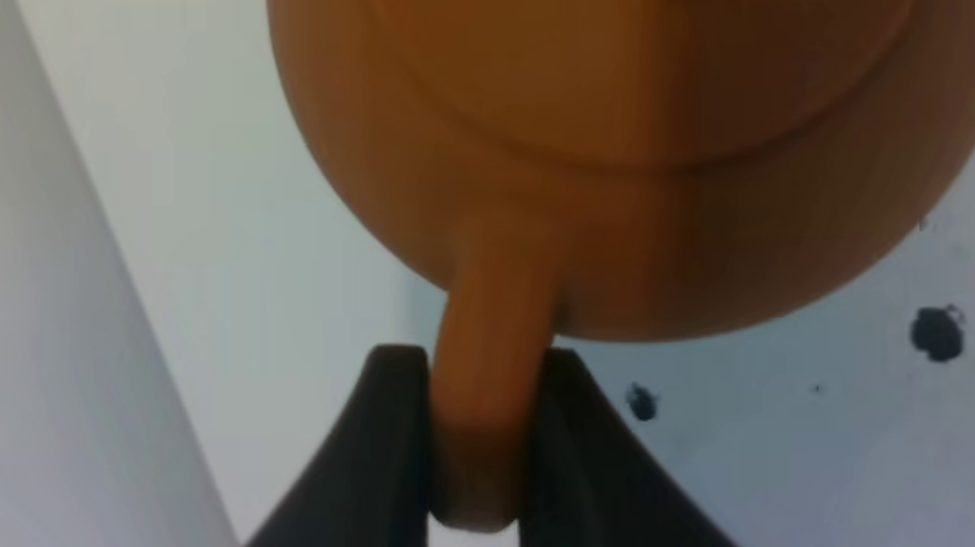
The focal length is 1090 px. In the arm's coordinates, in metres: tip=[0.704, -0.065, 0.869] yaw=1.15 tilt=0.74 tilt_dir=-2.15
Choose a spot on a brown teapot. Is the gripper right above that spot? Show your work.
Brown teapot: pixel (625, 9)
Going straight down, the gripper lands at: (859, 159)
Gap right in the picture ≈ 0.016 m (measured in the arm's xy plane; from this camera angle, the point appears left of the landing spot)
Gap up in the picture ≈ 0.045 m
Picture right, in the arm's axes = (cos(yaw), sin(yaw)) = (cos(1.15), sin(1.15)) = (0.408, 0.913)
Picture up, in the arm's axes = (-sin(yaw), cos(yaw)) = (-0.913, 0.408)
Move = gap right × picture right + gap up × picture up = 0.016 × (0.408, 0.913) + 0.045 × (-0.913, 0.408) = (-0.035, 0.033) m
Target = tip + move = (0.704, -0.065) + (-0.035, 0.033) = (0.669, -0.032) m
Distance to move = √((-0.035)² + 0.033²) = 0.048 m
Lined up (within 0.02 m)? 0.048 ≥ 0.02, so no
